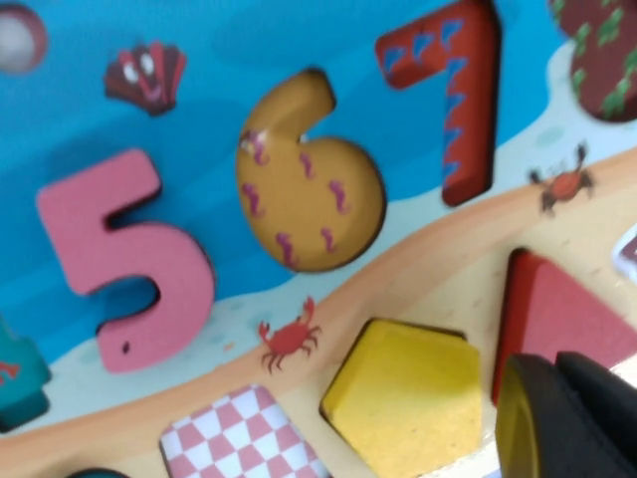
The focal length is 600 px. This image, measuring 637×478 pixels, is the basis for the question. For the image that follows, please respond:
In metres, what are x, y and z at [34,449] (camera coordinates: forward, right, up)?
(0.130, -0.061, -0.044)

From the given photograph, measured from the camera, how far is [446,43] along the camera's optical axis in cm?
13.6

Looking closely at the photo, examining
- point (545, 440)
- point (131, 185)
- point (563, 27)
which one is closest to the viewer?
point (545, 440)

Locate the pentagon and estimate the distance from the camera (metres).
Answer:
[403,403], 0.137 metres

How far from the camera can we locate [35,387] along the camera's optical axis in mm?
131

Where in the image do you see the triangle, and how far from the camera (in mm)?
(557,314), 141 mm

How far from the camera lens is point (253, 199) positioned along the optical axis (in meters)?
0.136

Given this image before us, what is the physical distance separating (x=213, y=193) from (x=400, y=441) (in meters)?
0.070

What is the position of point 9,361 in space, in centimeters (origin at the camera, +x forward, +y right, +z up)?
(13.0, -6.6, -2.5)

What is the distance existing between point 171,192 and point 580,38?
100 mm

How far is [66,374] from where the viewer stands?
0.129 metres

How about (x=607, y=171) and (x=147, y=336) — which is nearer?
(x=147, y=336)

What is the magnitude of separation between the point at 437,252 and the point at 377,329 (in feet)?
0.075

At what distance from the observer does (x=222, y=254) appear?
132 millimetres

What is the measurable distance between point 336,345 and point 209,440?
37 millimetres

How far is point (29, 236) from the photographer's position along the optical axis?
123mm

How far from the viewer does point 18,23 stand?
0.118m

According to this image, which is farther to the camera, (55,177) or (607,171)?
(607,171)

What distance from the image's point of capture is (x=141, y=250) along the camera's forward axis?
12.2 cm
